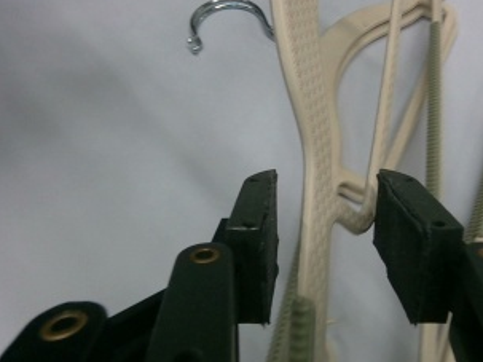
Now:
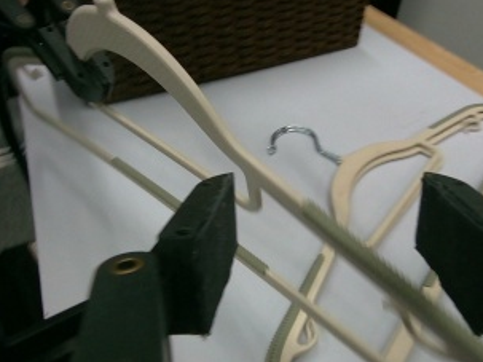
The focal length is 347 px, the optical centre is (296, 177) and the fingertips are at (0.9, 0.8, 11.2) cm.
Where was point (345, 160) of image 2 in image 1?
[319, 42]
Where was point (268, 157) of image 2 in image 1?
[193, 58]
